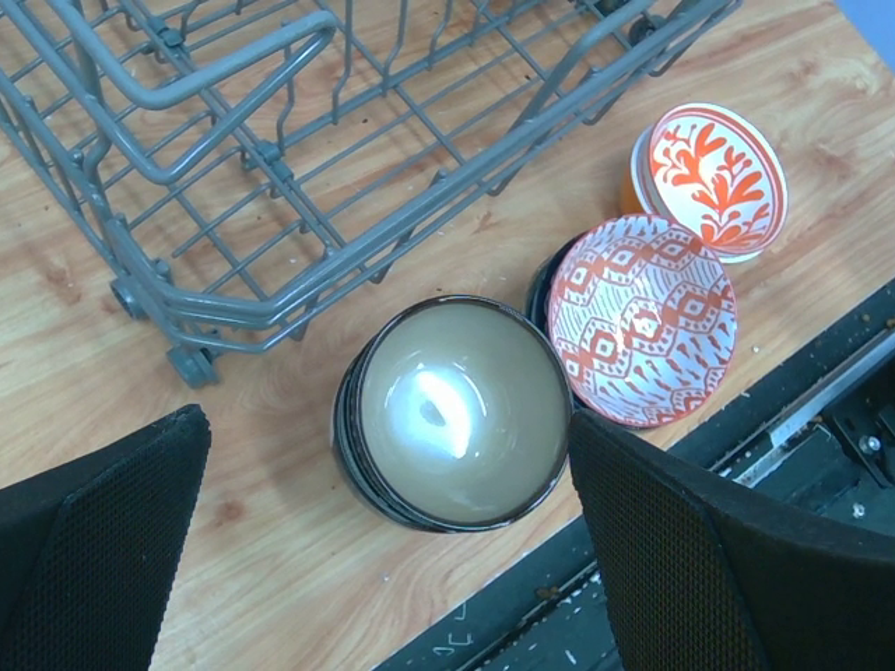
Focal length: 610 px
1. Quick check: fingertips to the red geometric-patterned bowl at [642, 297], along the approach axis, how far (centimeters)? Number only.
18.5
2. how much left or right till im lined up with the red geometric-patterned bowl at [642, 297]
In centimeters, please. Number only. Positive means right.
15.6
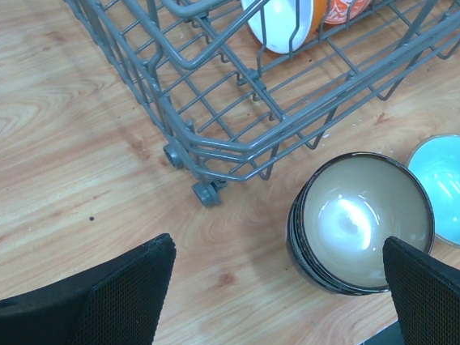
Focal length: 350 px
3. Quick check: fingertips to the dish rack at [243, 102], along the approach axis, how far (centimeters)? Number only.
26.5
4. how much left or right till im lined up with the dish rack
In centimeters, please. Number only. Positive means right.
-4.6
